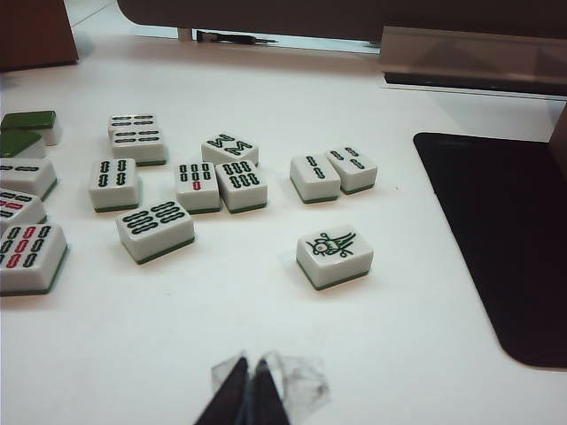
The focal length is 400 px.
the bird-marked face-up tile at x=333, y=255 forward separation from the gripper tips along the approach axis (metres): 0.15
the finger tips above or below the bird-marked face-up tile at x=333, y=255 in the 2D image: below
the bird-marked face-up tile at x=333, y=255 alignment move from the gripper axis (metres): right: 0.04 and down: 0.07
